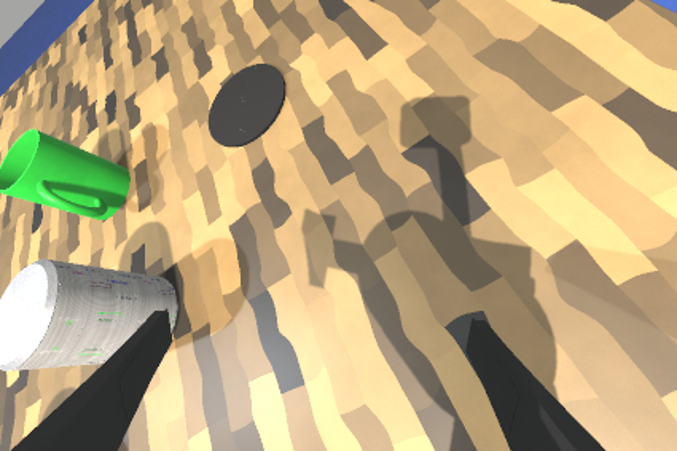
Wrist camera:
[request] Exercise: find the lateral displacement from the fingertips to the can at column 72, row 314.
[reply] left 17.1cm
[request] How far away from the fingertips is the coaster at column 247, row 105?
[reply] 29.1cm
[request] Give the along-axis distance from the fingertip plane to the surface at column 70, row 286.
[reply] 10.2cm
